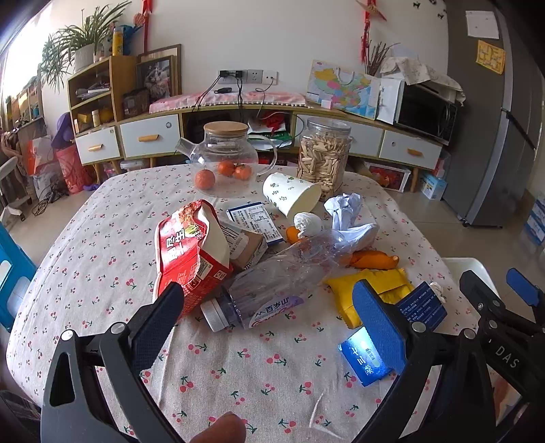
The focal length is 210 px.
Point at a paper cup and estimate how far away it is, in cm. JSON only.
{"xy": [294, 196], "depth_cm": 32.5}
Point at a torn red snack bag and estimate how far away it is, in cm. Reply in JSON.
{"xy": [191, 246], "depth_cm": 18.8}
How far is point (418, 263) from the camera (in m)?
0.283
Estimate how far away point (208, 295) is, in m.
0.197
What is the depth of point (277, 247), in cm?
30.2
